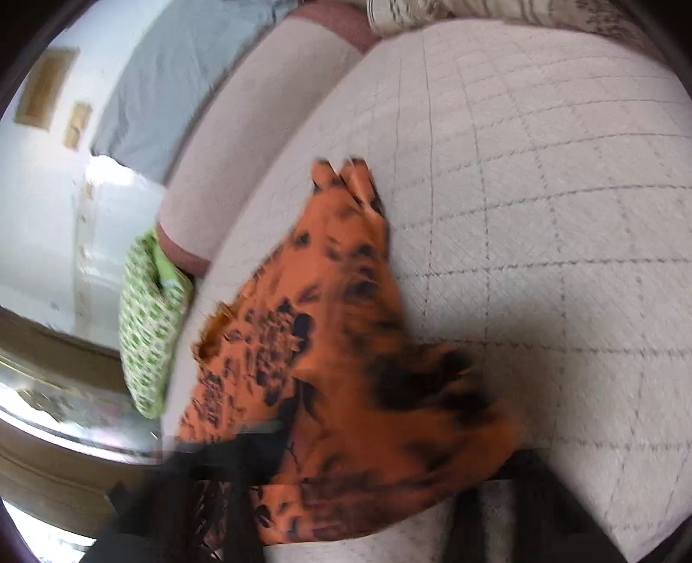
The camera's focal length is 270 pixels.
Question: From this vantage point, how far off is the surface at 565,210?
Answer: Estimated at 8.8 centimeters.

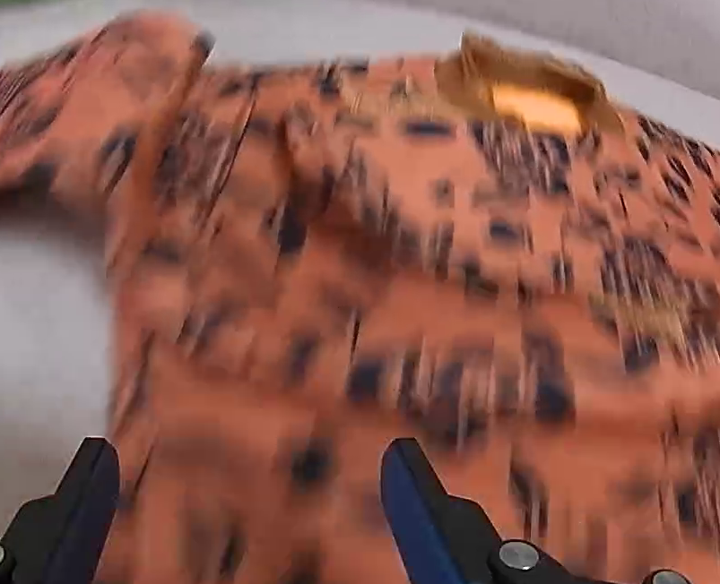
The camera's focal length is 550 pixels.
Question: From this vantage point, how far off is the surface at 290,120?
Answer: Estimated at 29.3 centimeters.

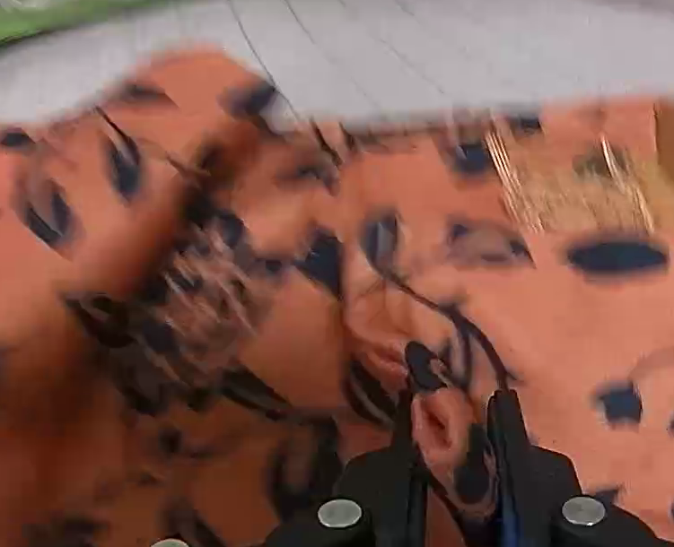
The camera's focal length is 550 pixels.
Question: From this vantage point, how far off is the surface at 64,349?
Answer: Estimated at 12.2 centimeters.

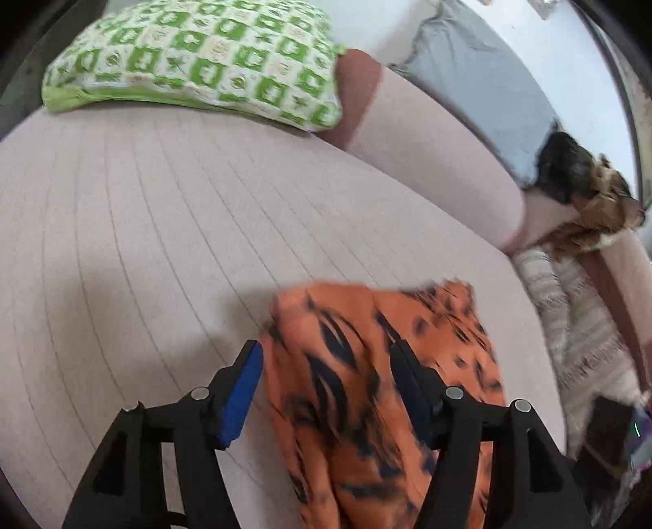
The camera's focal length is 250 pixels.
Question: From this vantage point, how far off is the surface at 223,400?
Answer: Estimated at 7.0 centimeters.

